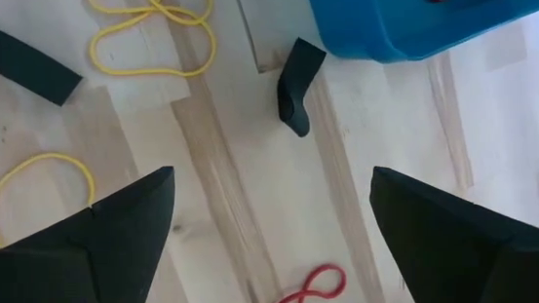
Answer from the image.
**Question:** How far are the tips of the gripper jaws from the flat black strip at column 12, row 57? In mm, please. Leave out the unit.
**Answer:** 146

